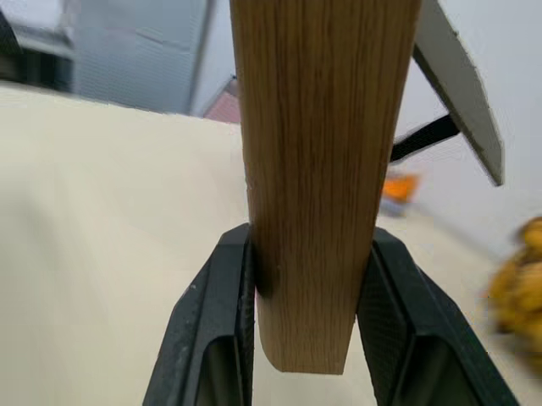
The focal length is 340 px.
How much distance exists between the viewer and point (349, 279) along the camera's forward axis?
0.079 meters

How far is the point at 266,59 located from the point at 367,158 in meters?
0.027

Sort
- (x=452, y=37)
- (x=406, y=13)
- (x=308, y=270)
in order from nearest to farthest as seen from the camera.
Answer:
(x=406, y=13) < (x=308, y=270) < (x=452, y=37)

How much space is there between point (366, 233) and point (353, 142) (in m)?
0.021

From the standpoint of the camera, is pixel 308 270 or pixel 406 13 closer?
pixel 406 13

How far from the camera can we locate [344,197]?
0.068m

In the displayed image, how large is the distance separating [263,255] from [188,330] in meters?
0.025

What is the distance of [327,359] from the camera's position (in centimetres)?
10.2

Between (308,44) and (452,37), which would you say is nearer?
(308,44)

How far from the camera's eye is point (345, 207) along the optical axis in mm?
69

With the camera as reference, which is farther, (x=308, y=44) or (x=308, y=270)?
(x=308, y=270)

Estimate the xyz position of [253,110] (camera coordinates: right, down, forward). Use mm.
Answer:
(-3, -17, 62)

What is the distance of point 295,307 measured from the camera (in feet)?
0.285

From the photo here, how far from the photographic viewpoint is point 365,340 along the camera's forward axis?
0.081 meters

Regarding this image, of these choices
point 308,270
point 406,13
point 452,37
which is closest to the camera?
point 406,13

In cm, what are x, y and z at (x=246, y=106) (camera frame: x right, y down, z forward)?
(-0.4, -1.8, 6.3)

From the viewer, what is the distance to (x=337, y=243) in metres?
0.073

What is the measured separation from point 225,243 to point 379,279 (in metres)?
0.035

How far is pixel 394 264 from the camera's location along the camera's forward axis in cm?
7.1

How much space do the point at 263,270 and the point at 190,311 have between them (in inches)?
0.90

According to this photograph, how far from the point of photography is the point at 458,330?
2.37 inches

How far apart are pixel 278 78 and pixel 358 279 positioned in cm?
4.9

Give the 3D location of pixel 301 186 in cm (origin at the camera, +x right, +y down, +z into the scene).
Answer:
(0.7, -0.3, 6.7)
